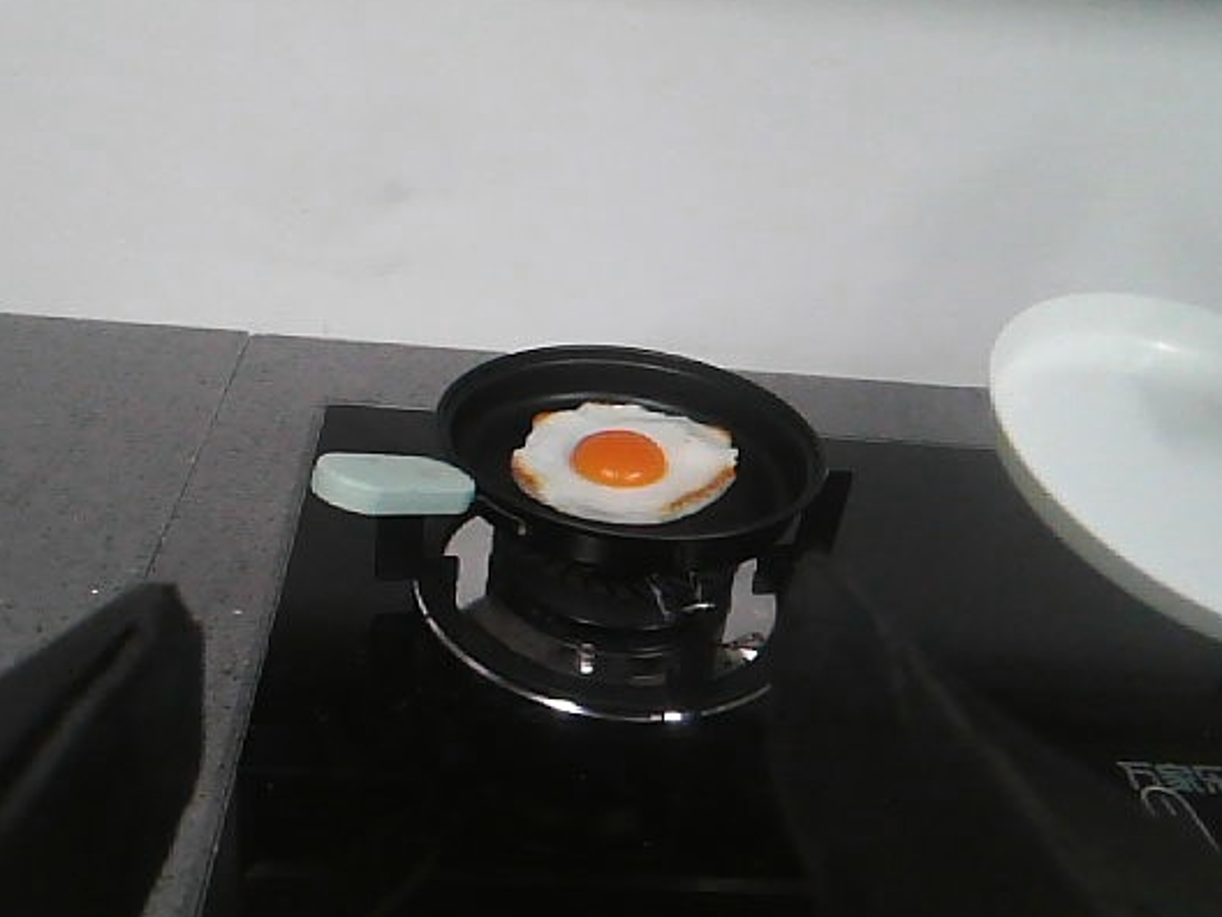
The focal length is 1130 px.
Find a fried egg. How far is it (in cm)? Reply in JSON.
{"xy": [614, 464], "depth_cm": 48.0}
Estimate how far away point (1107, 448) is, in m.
0.430
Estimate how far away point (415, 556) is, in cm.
49.4
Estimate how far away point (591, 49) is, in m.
0.672
